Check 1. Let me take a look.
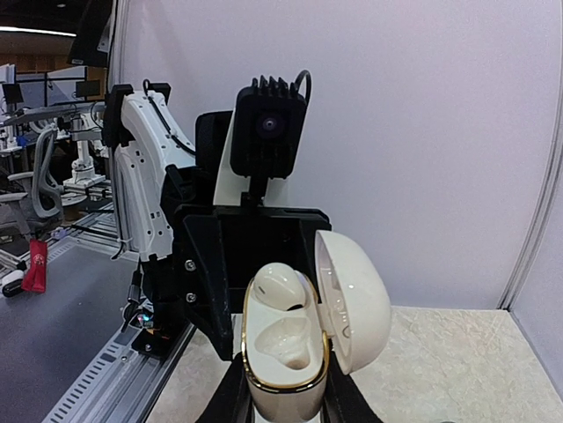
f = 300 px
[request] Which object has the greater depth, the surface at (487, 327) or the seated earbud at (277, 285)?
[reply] My answer is the surface at (487, 327).
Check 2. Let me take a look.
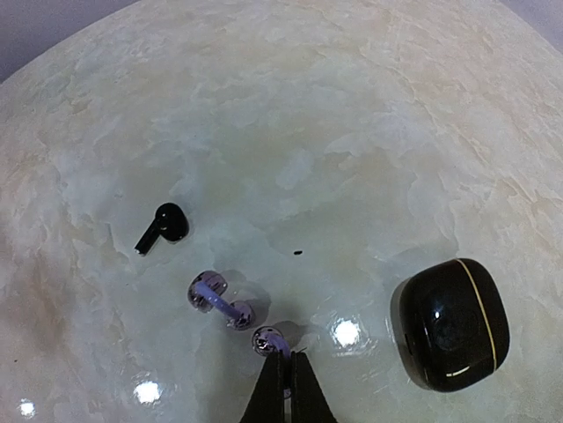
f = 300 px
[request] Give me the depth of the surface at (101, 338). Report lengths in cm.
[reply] I'd say 12.3 centimetres.
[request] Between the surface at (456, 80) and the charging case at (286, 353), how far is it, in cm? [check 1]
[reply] Around 61.5 centimetres.
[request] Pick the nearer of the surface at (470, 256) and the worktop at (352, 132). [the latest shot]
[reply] I'd say the surface at (470, 256).
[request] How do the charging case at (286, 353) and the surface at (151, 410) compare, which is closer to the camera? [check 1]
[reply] The charging case at (286, 353) sits closer.
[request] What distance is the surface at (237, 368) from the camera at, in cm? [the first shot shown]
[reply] 7.9 centimetres, roughly.
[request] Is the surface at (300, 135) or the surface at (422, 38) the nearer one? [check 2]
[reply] I'd say the surface at (300, 135).
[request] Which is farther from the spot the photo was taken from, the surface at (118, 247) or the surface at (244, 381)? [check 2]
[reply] The surface at (118, 247) lies farther out.
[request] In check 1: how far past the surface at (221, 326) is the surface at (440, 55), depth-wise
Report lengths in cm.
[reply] Roughly 36.4 centimetres.
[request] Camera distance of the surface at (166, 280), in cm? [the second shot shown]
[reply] Depth: 13.4 centimetres.
